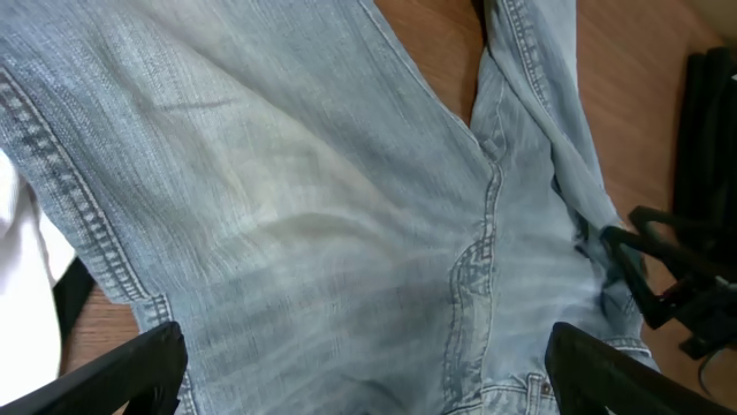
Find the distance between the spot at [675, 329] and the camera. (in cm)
48.5 centimetres
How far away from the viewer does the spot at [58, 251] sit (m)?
0.164 metres
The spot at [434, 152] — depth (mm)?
275 millimetres
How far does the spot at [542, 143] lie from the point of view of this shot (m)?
0.321 metres
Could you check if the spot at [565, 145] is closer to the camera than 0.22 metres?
No
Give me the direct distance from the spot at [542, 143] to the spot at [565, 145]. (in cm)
2.0 centimetres
